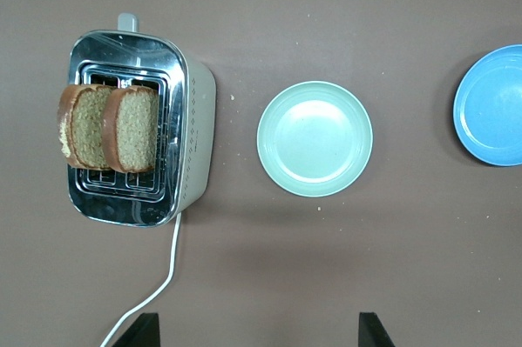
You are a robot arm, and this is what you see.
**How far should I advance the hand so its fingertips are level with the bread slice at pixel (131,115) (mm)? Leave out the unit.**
248

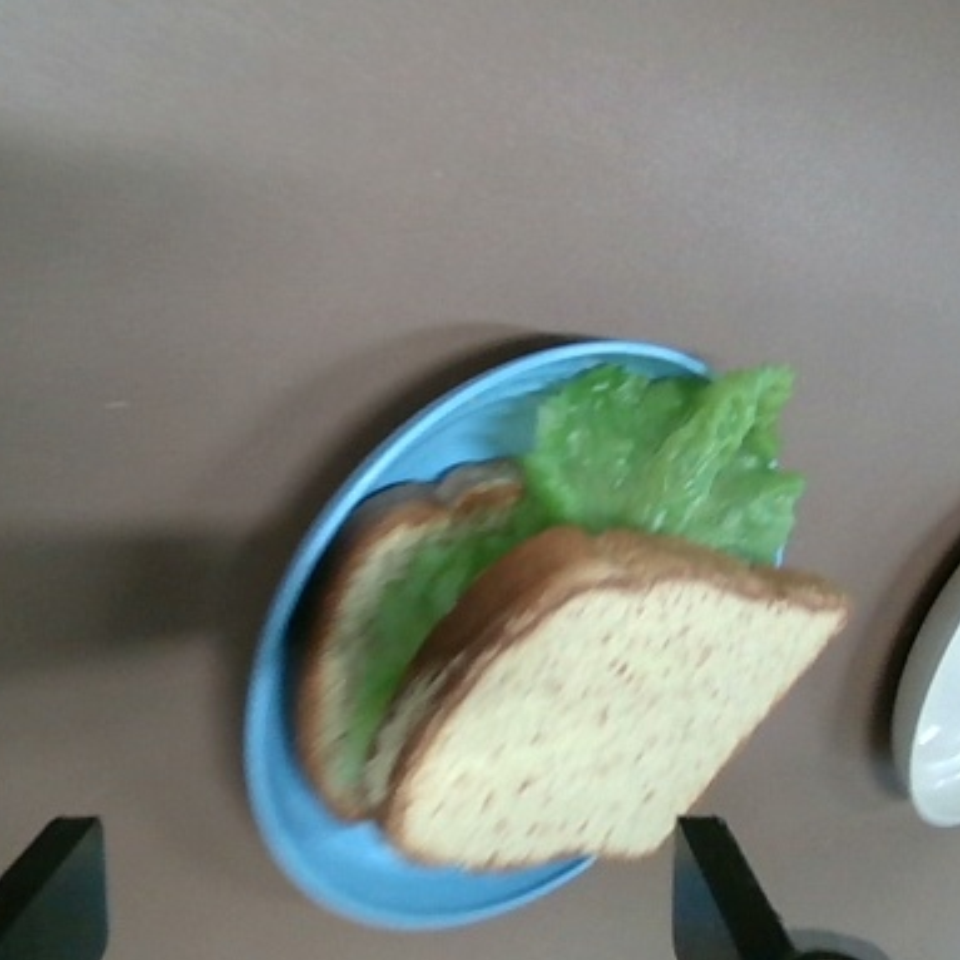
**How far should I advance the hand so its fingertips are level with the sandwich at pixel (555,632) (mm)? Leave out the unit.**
81

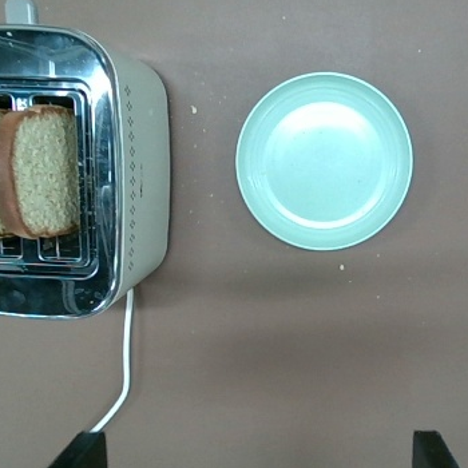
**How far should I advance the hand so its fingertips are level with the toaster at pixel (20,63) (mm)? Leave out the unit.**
270

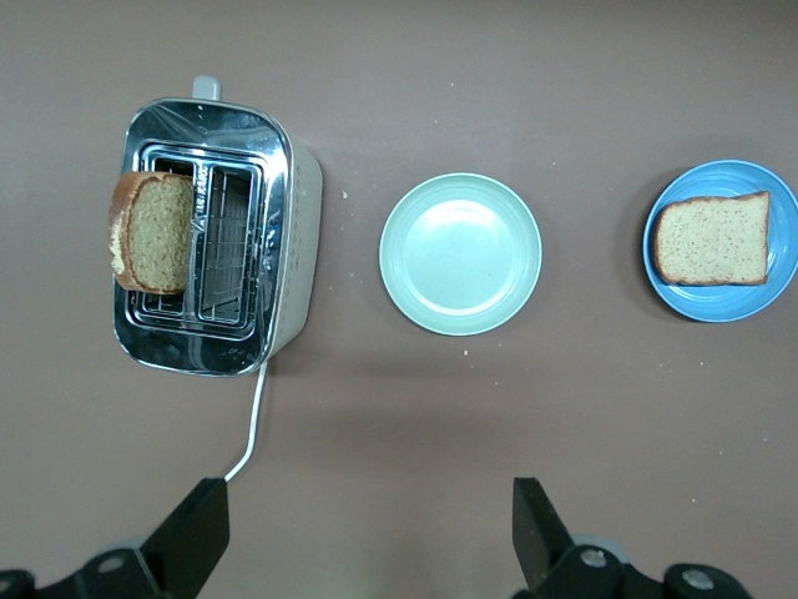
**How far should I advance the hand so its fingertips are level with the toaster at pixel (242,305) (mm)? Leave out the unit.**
282

